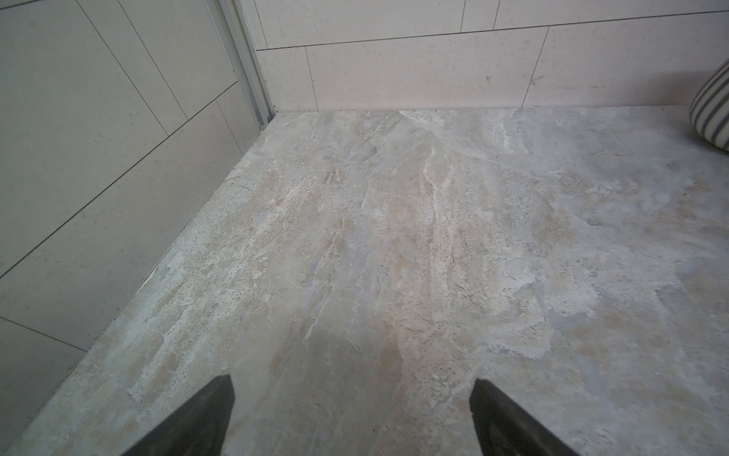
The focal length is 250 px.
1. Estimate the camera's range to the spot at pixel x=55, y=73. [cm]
20.1
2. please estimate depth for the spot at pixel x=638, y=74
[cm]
29.3
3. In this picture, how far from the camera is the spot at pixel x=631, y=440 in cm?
12.2
